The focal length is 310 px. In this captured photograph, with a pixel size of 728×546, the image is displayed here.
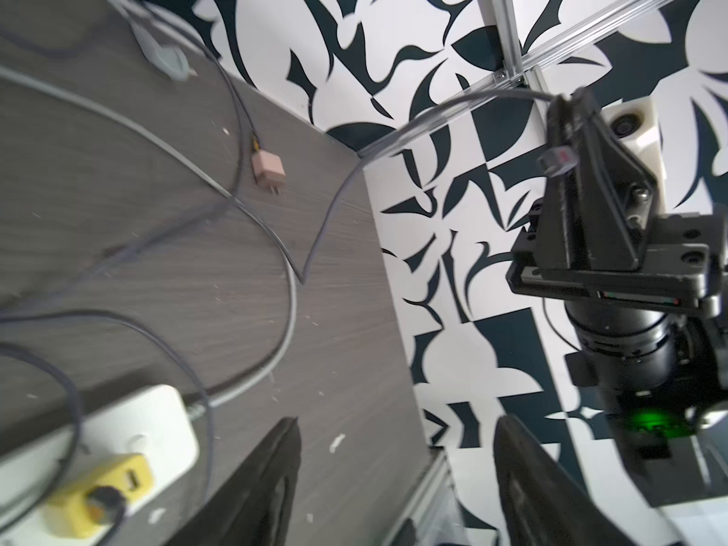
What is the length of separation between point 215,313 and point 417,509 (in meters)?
0.521

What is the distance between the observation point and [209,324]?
363 mm

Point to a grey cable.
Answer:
(465, 98)

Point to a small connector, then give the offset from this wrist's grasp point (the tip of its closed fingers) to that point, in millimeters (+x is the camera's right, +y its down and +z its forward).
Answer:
(558, 161), offset (79, -95, 33)

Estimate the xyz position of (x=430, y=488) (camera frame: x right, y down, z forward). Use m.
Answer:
(0.144, 0.427, 0.651)

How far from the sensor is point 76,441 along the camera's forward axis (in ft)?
0.752

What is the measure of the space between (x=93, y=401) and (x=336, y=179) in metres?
0.534

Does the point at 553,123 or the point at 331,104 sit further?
the point at 331,104

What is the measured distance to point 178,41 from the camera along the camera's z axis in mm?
433

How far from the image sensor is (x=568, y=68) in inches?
23.61

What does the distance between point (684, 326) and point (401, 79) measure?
24.79 inches

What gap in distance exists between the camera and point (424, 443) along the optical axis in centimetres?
70.3

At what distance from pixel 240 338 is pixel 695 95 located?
84.9 centimetres

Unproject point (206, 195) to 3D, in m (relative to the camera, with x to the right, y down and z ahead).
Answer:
(-0.196, -0.093, 0.402)

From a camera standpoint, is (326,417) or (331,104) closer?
(326,417)

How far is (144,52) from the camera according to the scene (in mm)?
376

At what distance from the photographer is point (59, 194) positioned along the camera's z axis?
28.5 cm

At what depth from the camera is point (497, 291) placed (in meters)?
0.676

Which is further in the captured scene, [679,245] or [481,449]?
[481,449]
